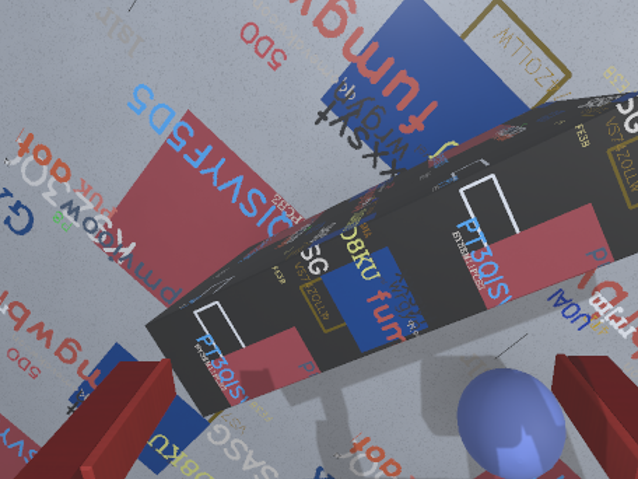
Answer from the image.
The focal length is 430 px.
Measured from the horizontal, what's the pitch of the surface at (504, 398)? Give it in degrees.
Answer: 63 degrees
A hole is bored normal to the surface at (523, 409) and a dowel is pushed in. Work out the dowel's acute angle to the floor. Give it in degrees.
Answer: 39 degrees
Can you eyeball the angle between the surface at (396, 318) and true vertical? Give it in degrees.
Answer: 90 degrees
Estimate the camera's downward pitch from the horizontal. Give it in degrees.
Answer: 69 degrees
